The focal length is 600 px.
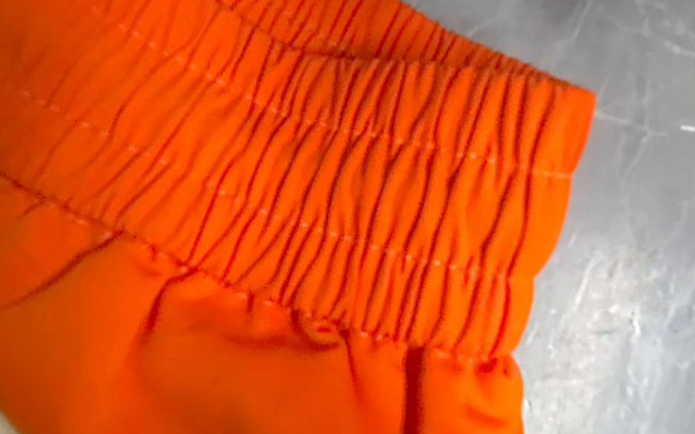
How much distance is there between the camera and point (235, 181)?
0.104 m

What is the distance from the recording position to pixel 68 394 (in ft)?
0.310

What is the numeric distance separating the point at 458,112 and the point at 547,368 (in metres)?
0.060

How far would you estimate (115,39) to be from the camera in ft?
0.350

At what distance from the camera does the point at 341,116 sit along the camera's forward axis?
107 mm

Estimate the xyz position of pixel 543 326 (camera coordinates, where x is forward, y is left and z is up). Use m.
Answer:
(0.131, -0.043, -0.023)

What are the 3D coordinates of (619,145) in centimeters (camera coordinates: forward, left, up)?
(13.8, -6.3, 1.5)

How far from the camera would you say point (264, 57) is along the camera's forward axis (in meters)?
0.113

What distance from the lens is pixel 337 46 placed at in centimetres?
11.8

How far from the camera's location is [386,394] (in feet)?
0.329

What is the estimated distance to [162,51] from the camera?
0.355 ft

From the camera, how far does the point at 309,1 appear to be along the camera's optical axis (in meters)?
0.120

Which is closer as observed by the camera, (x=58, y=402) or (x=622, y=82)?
(x=58, y=402)

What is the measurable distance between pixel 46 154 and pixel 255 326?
4.4 cm

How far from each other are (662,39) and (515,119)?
0.068m

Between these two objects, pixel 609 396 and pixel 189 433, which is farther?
pixel 609 396

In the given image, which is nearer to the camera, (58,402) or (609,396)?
(58,402)

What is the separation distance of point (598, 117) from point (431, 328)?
7.0cm

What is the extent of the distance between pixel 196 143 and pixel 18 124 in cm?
2.9

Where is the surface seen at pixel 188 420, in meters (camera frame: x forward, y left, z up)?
(0.096, 0.025, -0.030)

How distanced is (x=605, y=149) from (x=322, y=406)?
87 millimetres
